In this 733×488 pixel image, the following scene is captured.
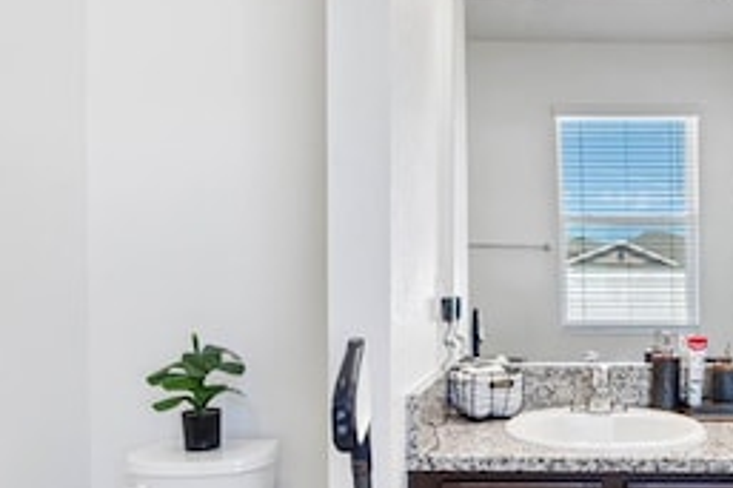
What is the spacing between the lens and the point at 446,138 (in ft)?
7.68

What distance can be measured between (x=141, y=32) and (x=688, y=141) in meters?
1.69

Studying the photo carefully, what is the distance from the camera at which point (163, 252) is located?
8.31ft

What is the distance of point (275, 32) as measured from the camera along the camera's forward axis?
2490mm

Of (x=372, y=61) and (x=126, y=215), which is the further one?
(x=126, y=215)

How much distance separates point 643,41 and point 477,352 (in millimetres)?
1075

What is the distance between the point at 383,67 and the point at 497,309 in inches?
35.5

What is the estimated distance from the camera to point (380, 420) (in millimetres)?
1643

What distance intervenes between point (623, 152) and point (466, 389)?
869 millimetres

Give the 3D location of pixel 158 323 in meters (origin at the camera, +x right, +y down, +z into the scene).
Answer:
(-0.60, 0.25, 2.52)

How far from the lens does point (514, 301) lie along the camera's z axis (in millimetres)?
2300

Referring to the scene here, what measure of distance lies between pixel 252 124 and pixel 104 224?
1.79 ft

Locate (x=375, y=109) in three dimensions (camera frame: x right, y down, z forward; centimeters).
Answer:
(3, -28, 173)

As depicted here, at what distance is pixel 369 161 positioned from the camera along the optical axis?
1.73 metres

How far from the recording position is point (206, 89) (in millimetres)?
2535

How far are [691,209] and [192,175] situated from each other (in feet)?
4.98

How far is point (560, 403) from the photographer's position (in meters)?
2.22

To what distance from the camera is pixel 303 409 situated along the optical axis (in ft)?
7.86

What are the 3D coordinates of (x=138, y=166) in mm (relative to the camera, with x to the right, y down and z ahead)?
(-656, -222, 2567)

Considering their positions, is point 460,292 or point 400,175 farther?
point 460,292

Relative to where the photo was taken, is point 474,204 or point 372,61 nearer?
point 372,61
